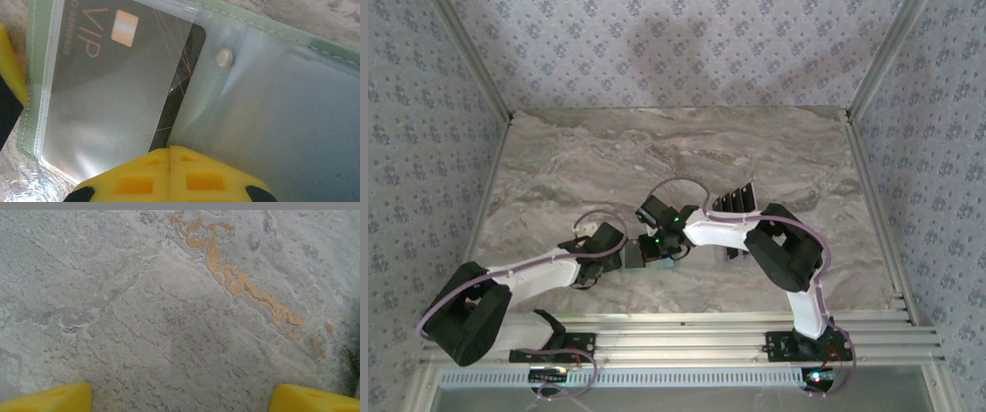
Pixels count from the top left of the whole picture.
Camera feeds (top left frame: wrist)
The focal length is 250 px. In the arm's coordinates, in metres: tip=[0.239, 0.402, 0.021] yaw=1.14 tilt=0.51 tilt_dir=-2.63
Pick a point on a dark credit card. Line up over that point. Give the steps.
Dark credit card: at (122, 60)
Going straight down, the gripper lands at: (172, 156)
Offset right in the picture ~ -0.020 m
Offset up in the picture ~ 0.038 m
Picture right, in the arm's axes = (cos(yaw), sin(yaw)) = (cos(1.14), sin(1.14)) = (0.418, 0.909)
Picture up, in the arm's axes = (-sin(yaw), cos(yaw)) = (-0.909, 0.418)
Move = offset right * picture right + offset up * picture up = -0.020 * (0.418, 0.909) + 0.038 * (-0.909, 0.418) = (-0.043, -0.002) m
Target = tip + move = (0.239, 0.402) + (-0.043, -0.002) = (0.196, 0.400) m
Distance to move = sqrt((-0.043)**2 + (-0.002)**2) = 0.043 m
Lined up to begin with (within 0.02 m)? 0.043 >= 0.02, so no
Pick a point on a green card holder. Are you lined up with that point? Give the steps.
Green card holder: at (39, 10)
Going straight down, the gripper lands at: (172, 156)
Offset right in the picture ~ -0.062 m
Offset up in the picture ~ 0.060 m
Picture right, in the arm's axes = (cos(yaw), sin(yaw)) = (cos(1.14), sin(1.14)) = (0.418, 0.909)
Picture up, in the arm's axes = (-sin(yaw), cos(yaw)) = (-0.909, 0.418)
Move = offset right * picture right + offset up * picture up = -0.062 * (0.418, 0.909) + 0.060 * (-0.909, 0.418) = (-0.080, -0.031) m
Target = tip + move = (0.239, 0.402) + (-0.080, -0.031) = (0.159, 0.371) m
Distance to move = sqrt((-0.080)**2 + (-0.031)**2) = 0.086 m
Lined up (within 0.02 m)? 0.086 >= 0.02, so no
